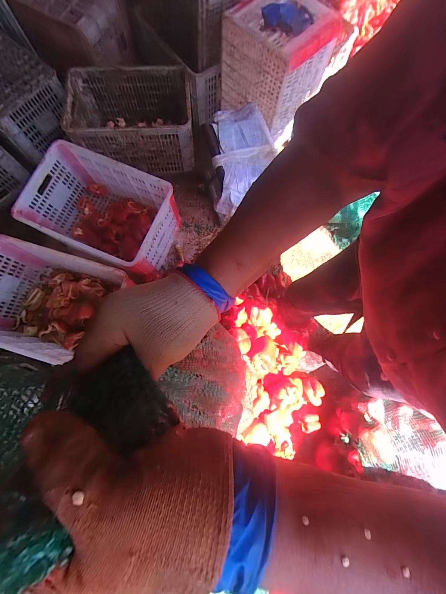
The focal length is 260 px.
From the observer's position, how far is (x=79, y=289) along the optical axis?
1.119m

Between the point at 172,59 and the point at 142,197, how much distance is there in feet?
2.018

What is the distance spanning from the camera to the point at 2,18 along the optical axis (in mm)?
1100

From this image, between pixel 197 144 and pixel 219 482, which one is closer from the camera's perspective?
pixel 219 482

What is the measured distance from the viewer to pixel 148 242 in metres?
0.970

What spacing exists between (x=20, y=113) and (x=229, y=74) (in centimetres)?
91.0

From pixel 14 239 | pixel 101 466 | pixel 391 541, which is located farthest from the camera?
pixel 14 239

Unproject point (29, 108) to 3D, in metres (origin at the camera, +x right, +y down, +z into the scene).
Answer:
(-0.831, -0.812, 1.076)

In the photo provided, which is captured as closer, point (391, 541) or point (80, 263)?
point (391, 541)

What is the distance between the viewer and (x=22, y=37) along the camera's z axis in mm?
1157

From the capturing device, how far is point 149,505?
111 millimetres

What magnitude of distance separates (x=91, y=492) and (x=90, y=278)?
3.840 ft

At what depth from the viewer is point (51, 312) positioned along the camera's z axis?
109.9 cm

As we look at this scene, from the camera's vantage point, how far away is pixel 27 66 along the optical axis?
41.52 inches

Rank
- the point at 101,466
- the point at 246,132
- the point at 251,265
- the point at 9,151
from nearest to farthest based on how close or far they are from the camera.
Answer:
the point at 101,466 → the point at 251,265 → the point at 246,132 → the point at 9,151

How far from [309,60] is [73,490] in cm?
133.3

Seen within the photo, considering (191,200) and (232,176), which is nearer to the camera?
(232,176)

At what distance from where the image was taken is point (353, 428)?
3.060 ft

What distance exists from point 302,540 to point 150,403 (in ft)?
0.352

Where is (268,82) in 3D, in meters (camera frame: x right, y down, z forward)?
(0.179, -0.849, 0.979)

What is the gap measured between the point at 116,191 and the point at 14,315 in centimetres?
70.1

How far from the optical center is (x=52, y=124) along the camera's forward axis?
117.4 centimetres

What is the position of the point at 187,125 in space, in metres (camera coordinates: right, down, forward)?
(-0.146, -0.715, 1.038)
